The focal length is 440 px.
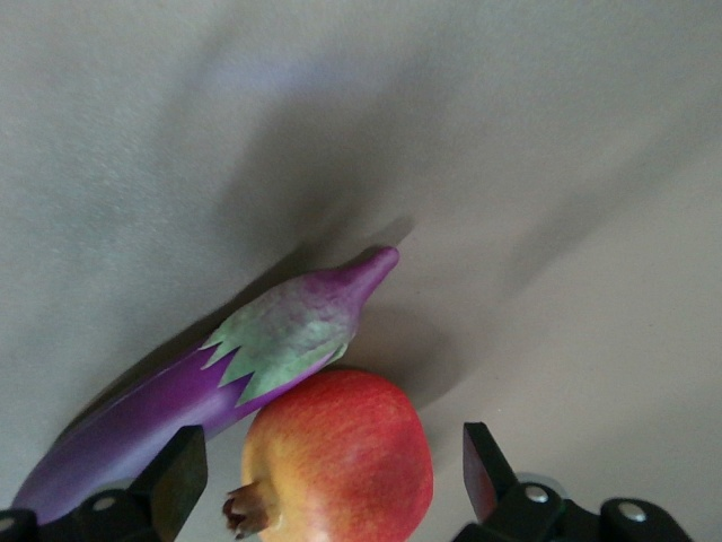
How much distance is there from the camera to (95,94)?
0.132 meters

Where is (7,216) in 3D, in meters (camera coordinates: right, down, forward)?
(-0.124, -0.020, 0.150)

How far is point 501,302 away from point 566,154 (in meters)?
0.068

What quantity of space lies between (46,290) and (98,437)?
0.067m

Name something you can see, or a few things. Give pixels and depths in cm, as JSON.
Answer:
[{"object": "red-orange fruit", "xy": [340, 456], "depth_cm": 15.6}]

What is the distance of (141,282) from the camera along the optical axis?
170 millimetres

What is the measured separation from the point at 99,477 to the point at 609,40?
0.255 metres

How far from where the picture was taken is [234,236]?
6.45 inches

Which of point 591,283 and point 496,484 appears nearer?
point 496,484

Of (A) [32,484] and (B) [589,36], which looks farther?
(A) [32,484]

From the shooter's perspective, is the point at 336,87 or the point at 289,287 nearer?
the point at 336,87

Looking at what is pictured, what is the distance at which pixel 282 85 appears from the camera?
136 millimetres

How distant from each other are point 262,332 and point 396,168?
78 mm

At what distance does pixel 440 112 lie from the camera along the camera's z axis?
0.146 metres

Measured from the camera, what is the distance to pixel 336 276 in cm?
16.7

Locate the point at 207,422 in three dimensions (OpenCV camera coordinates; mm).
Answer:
(-63, 60, 174)

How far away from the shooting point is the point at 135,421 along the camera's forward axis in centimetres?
18.0

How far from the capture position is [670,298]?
0.670 feet
